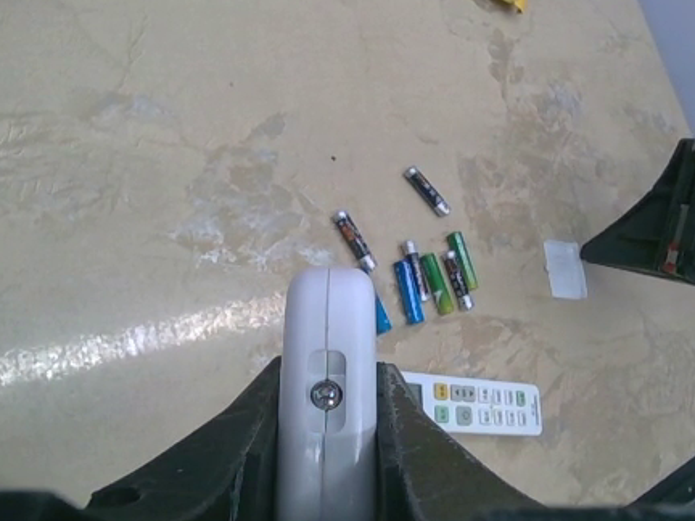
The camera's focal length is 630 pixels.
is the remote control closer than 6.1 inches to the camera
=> yes
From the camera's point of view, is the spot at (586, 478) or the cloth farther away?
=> no cloth in this image
